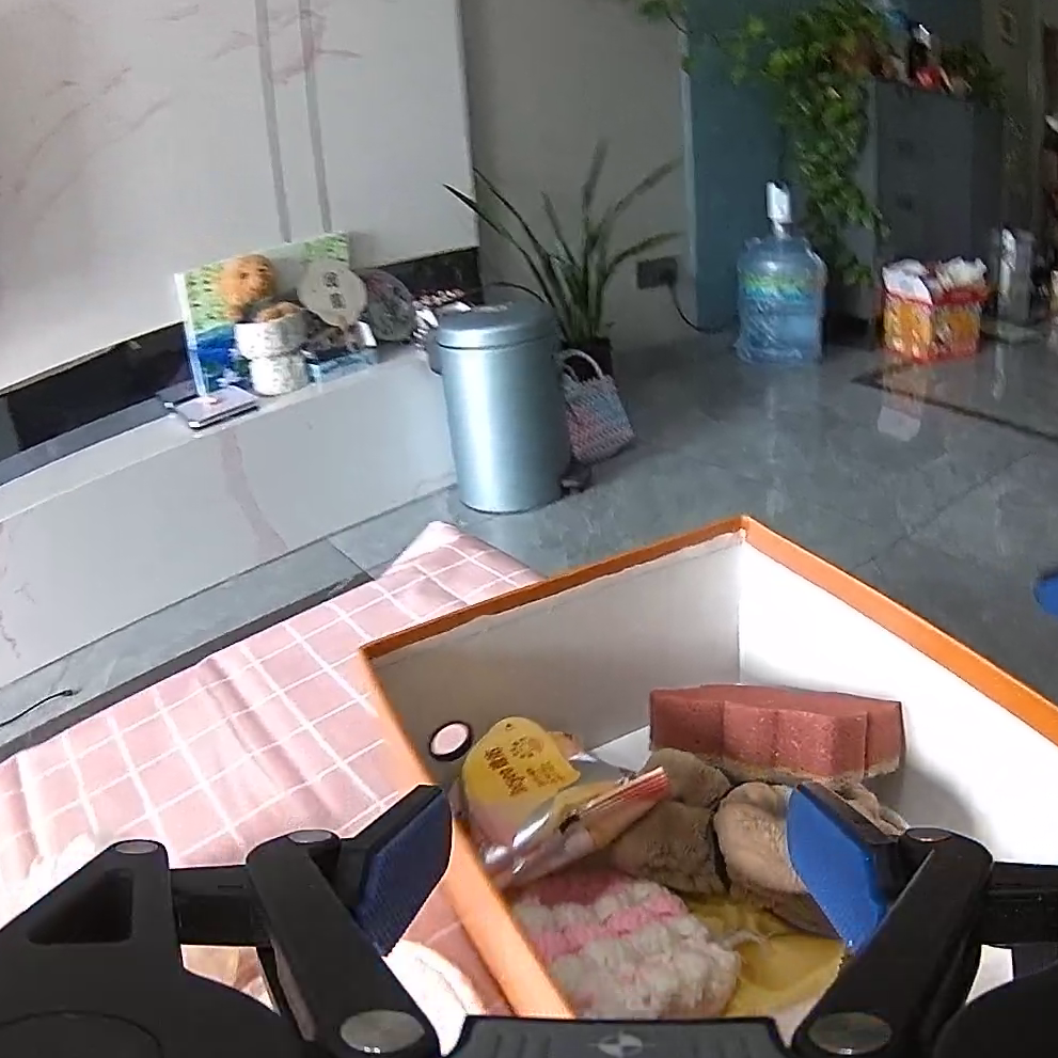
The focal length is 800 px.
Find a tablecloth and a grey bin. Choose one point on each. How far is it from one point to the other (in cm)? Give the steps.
Tablecloth: at (82, 785), depth ~ 40.0 cm
Grey bin: at (499, 411), depth ~ 151.3 cm
Gap across the image ~ 50.5 cm
Depth gap = 151.3 - 40.0 = 111.3 cm
Straight-line distance = sqrt(gap across the image**2 + depth gap**2) = sqrt(50.5**2 + 111.3**2) = 122.2 cm
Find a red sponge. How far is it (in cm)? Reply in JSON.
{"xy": [776, 737], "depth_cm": 31.2}
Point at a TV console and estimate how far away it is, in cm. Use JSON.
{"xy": [82, 539], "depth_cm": 120.4}
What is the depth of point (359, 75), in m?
1.415
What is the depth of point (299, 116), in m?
1.374
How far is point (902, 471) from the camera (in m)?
1.718
